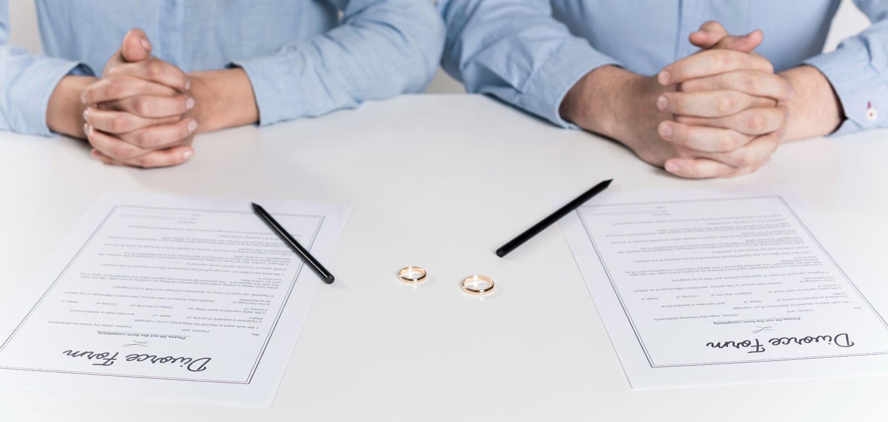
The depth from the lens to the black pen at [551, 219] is 90.1 cm.
